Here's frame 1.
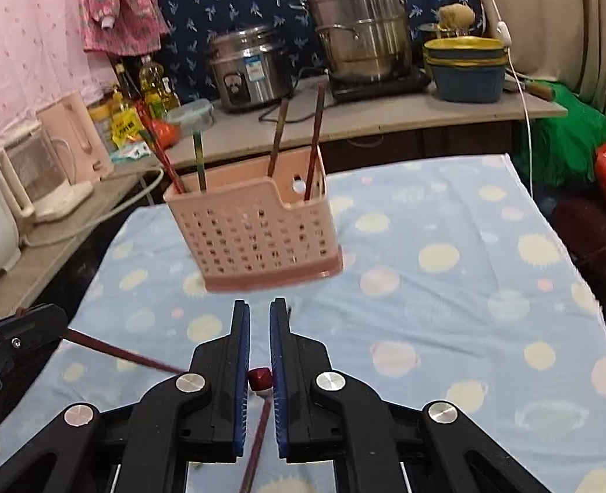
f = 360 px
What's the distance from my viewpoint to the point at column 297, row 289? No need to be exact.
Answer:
44 centimetres
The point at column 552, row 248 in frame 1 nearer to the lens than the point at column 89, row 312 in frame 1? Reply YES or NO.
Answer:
YES
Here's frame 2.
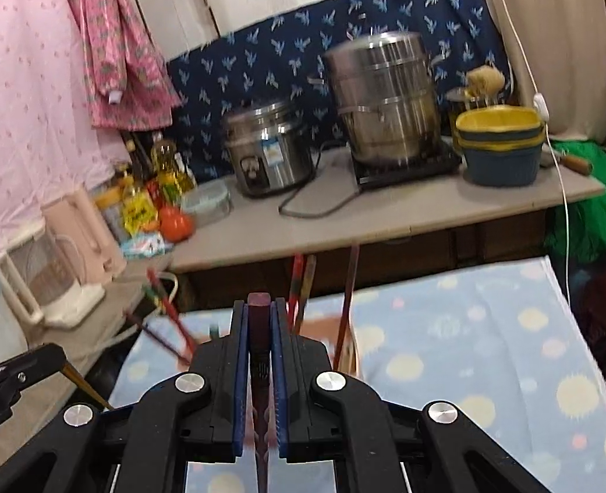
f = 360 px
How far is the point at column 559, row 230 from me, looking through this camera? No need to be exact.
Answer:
77 centimetres
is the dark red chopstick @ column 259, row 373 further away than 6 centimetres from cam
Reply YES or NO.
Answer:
YES
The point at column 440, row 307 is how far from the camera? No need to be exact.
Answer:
53 centimetres
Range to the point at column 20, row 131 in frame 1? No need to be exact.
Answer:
58 centimetres
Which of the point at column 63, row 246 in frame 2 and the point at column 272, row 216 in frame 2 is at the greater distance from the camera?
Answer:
The point at column 272, row 216 in frame 2
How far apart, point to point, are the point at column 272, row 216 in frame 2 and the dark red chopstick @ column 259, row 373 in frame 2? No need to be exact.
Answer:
84 centimetres
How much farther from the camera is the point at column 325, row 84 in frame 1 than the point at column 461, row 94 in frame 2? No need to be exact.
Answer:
24 centimetres
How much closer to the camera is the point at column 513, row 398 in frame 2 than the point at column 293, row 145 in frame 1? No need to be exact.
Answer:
45 centimetres
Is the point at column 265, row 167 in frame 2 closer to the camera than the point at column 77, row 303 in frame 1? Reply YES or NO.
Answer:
NO
